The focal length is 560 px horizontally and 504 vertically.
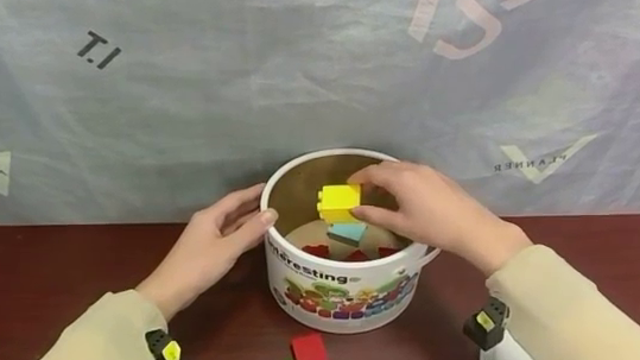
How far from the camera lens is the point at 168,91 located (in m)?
0.51

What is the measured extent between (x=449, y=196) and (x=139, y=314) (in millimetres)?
270

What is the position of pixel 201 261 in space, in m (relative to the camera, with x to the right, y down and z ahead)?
(-0.103, 0.079, 0.496)

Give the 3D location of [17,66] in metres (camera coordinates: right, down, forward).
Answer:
(-0.252, -0.105, 0.473)

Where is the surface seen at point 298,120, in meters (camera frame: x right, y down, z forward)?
(-0.022, -0.067, 0.569)

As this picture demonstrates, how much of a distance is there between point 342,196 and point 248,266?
0.590 ft

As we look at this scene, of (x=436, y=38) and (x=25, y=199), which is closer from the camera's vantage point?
(x=436, y=38)

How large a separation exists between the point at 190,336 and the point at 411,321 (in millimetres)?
242

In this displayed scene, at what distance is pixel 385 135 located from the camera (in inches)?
24.05

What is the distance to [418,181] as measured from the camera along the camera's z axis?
1.608 feet

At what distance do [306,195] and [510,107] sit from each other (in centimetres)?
25.6

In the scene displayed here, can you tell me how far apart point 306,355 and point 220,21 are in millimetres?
372

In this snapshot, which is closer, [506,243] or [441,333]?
[506,243]

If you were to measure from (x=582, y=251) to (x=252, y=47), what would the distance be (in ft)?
1.55

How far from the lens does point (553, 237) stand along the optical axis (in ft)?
2.26

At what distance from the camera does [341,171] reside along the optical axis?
0.67m

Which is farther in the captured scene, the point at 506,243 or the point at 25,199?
the point at 25,199

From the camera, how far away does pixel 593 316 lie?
0.38 metres

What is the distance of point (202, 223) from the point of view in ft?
1.71

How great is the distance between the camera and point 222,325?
0.61 metres

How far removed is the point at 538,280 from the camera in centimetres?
41.5
